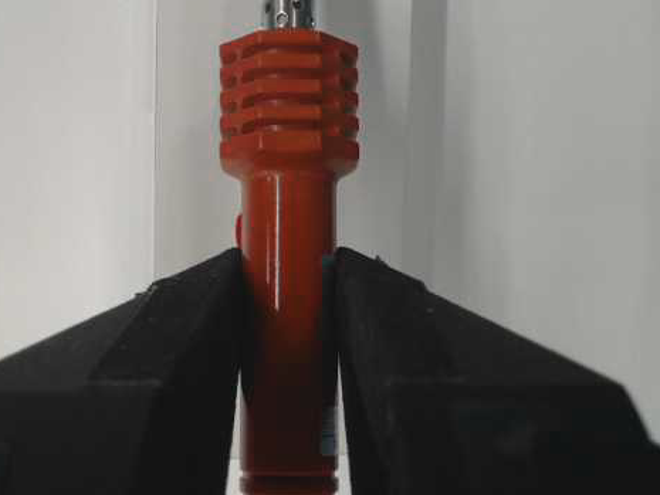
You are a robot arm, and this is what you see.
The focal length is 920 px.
Identify whichever of the surface at (391, 170) and the surface at (320, 349) lies farther from the camera. The surface at (391, 170).
What's the camera depth reading for the surface at (173, 105)? I need it in mm. 200 mm.
Based on this photo, what's the distance between the surface at (601, 131) and the surface at (320, 349)? I need it in mm. 116 mm.
how far is it the surface at (391, 170) to the surface at (104, 281)
I need it in mm. 71 mm.
Is it the surface at (104, 281) or the surface at (274, 176) that's farther from the camera? The surface at (104, 281).
the depth at the surface at (466, 112)? I need it in mm. 226 mm.
